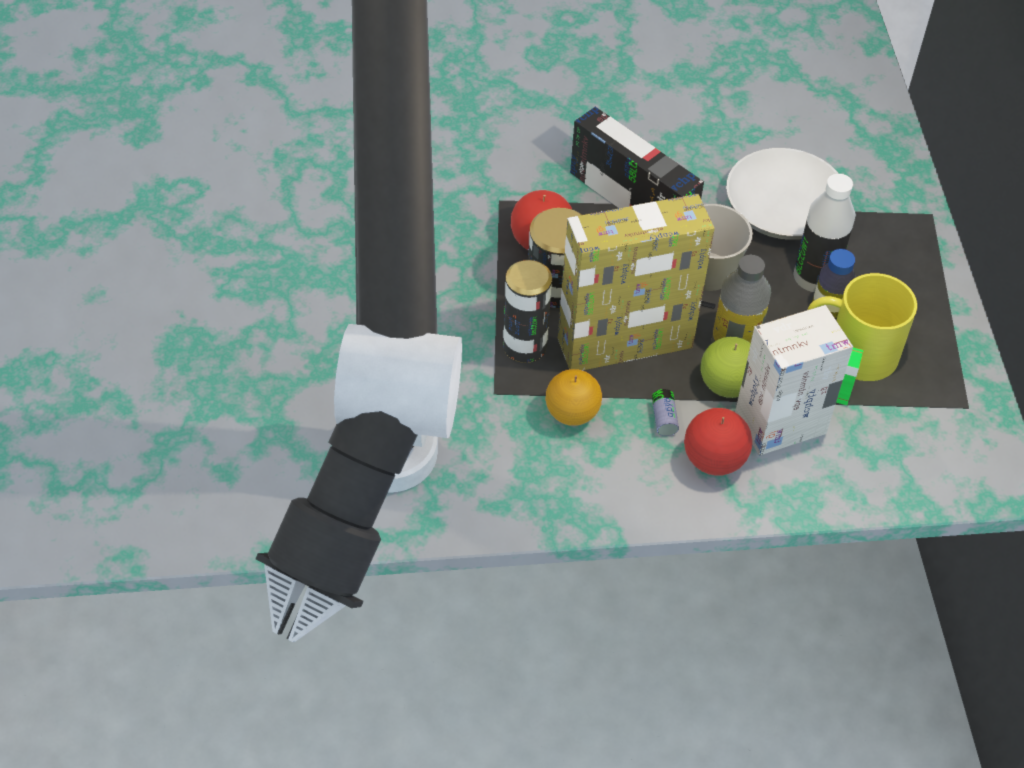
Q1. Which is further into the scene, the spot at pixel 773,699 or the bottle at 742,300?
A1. spot at pixel 773,699

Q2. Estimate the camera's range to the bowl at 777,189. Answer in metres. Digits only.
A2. 2.22

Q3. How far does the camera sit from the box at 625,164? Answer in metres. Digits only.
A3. 2.13

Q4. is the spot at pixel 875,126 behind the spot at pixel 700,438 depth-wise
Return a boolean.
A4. true

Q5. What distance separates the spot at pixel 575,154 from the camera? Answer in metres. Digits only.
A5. 2.20

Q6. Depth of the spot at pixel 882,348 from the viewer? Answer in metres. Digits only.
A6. 1.98

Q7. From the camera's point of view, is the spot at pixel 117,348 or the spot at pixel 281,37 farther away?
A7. spot at pixel 281,37

